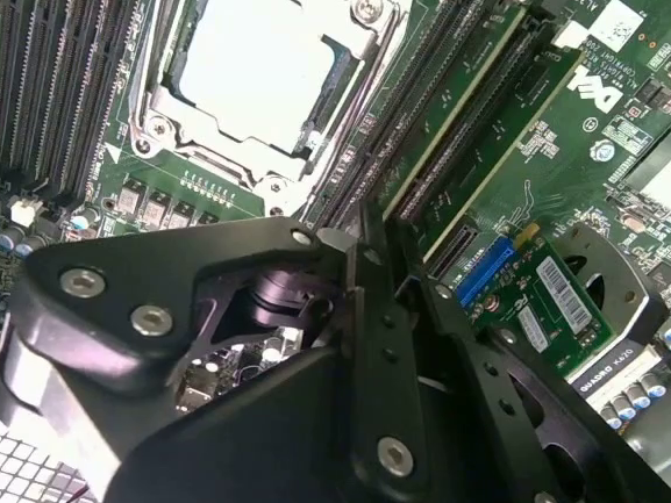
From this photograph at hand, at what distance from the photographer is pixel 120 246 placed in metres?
0.08

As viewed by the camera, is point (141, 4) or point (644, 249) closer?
point (141, 4)

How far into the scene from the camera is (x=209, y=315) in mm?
97

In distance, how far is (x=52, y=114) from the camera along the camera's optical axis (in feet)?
0.56

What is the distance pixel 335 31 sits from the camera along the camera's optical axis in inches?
5.73

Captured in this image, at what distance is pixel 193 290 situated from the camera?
82 millimetres

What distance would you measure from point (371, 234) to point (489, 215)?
0.207 feet

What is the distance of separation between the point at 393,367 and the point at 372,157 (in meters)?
0.10

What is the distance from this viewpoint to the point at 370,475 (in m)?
0.06

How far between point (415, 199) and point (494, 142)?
0.130 feet

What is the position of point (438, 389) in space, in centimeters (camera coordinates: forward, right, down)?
(9.5, 2.1, 2.9)

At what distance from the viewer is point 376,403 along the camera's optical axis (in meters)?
0.07

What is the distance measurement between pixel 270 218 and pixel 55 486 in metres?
0.27

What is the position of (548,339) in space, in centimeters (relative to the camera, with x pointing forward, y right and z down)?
(14.0, 6.5, 2.7)

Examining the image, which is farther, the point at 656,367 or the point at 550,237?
the point at 656,367

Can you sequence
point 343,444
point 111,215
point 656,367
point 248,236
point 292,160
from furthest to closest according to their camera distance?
point 656,367
point 111,215
point 292,160
point 248,236
point 343,444

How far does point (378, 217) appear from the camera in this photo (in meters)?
0.16

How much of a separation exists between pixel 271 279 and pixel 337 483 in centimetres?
5.7

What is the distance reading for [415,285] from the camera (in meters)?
0.13

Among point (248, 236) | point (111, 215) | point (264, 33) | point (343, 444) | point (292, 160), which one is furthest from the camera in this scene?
point (111, 215)

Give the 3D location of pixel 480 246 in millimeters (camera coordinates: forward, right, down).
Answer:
(189, 60, -2)

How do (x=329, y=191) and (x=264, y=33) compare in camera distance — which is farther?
(x=329, y=191)

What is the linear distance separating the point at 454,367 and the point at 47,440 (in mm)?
77
